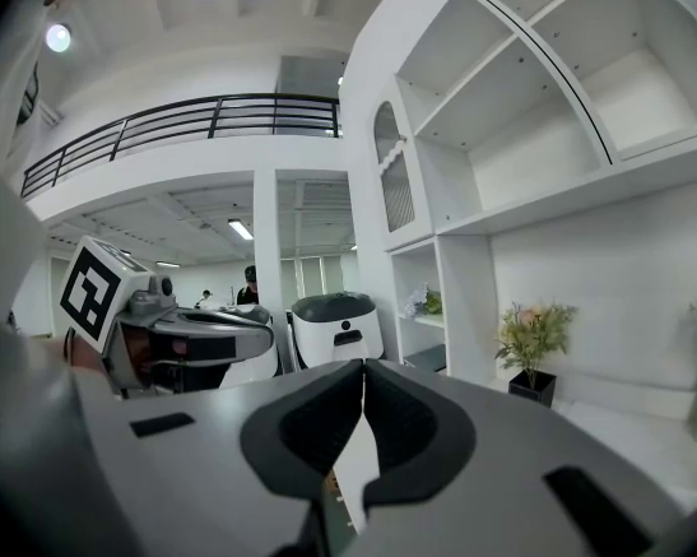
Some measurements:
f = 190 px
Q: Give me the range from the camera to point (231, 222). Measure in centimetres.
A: 288.7 centimetres
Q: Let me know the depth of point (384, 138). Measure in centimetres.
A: 64.3 centimetres
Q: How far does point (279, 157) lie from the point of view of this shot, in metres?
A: 1.795 metres
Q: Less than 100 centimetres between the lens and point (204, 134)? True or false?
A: false
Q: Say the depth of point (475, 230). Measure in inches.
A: 17.7 inches
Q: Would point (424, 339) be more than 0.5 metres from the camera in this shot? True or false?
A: true
